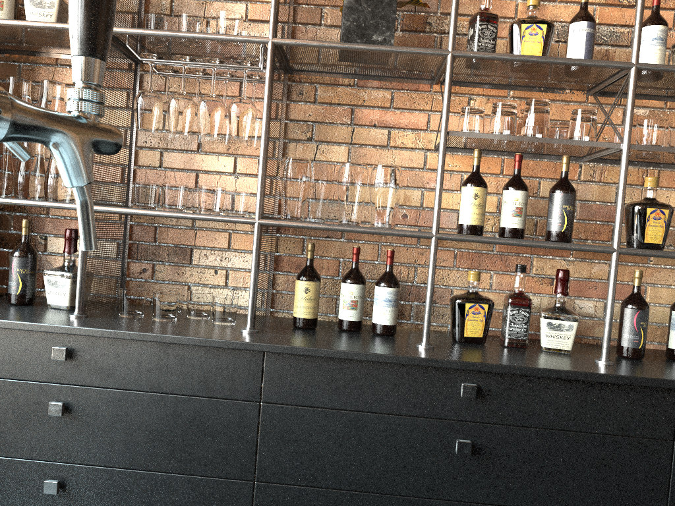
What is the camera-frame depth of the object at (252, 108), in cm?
208.6
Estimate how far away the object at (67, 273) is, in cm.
204.5
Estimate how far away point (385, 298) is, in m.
1.982
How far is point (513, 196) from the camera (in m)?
1.975
